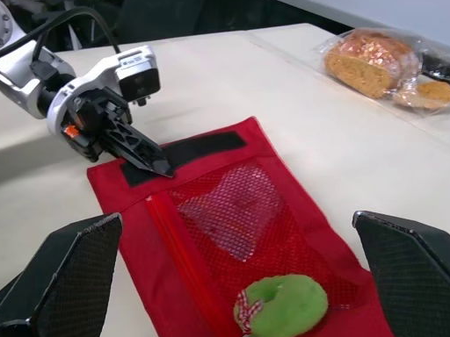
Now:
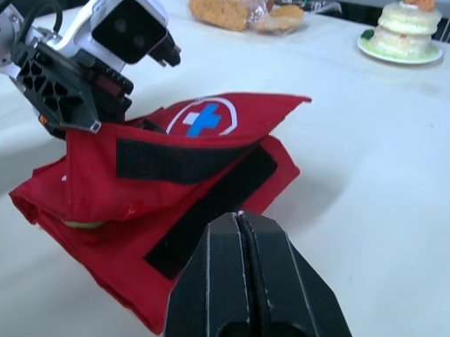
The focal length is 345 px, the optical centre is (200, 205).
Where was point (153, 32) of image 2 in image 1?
moved
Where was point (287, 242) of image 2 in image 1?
on the gripper
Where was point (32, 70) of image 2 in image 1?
moved
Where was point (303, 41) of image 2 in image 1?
[448, 128]
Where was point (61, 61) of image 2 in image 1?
moved
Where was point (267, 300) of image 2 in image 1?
on the gripper
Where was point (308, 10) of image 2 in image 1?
out of view
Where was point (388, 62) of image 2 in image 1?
out of view
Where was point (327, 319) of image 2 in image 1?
on the gripper
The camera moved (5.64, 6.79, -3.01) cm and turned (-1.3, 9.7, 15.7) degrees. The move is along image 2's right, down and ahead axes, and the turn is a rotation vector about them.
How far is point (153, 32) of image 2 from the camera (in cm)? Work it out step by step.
Same point in image 1: it moved, so can't triangulate
Depth ≈ 25.1 cm
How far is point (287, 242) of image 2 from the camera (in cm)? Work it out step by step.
Same point in image 1: it moves with the camera, so can't triangulate
Depth ≈ 7.4 cm
